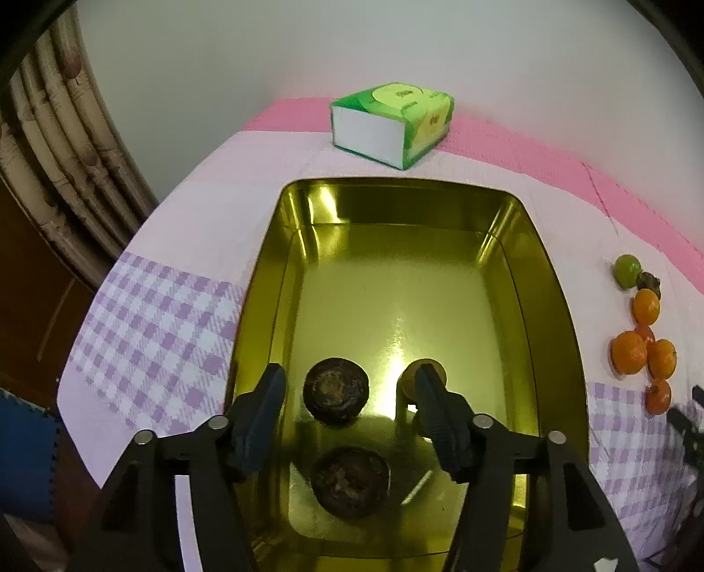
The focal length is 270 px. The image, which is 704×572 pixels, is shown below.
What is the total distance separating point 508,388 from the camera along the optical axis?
0.483 ft

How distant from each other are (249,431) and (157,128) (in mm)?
853

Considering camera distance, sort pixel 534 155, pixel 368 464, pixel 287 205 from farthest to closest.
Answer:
1. pixel 534 155
2. pixel 287 205
3. pixel 368 464

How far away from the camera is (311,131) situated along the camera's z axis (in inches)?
12.47

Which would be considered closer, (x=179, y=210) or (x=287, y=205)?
(x=287, y=205)

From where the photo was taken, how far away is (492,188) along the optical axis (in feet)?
0.550

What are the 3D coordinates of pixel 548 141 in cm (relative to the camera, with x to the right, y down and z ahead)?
(33.8, -26.9, 30.8)

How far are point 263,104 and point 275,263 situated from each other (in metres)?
0.471

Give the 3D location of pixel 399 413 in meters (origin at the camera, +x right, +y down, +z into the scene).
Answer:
(0.028, 0.066, 0.145)

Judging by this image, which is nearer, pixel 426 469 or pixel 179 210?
pixel 426 469

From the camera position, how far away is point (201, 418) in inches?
5.65

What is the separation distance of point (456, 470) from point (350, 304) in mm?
130

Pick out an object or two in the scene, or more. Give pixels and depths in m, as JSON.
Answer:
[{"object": "small tan fruit", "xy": [416, 379], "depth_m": 0.110}, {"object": "dark brown fruit", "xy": [337, 394], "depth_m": 0.131}, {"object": "gold tin", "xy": [559, 317], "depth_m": 0.124}, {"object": "green tissue pack", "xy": [392, 126], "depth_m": 0.223}, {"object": "pink-and-lilac cloth", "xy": [167, 317], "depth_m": 0.182}]

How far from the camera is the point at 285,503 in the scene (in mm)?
119

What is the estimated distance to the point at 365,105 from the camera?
0.224 m

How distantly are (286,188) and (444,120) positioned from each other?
0.776 ft

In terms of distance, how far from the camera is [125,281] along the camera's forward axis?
8.01 inches

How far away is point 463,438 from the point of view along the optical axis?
0.232 feet
